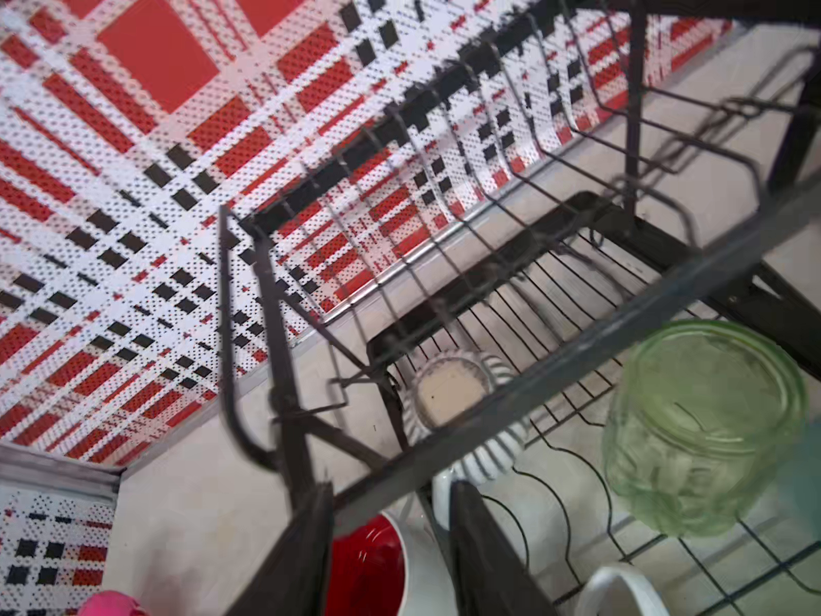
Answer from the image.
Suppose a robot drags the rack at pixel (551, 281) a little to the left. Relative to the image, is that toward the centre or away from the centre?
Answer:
toward the centre
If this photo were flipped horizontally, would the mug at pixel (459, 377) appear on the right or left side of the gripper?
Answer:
left
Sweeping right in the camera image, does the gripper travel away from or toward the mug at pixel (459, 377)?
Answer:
toward
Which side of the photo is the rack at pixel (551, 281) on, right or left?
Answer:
right
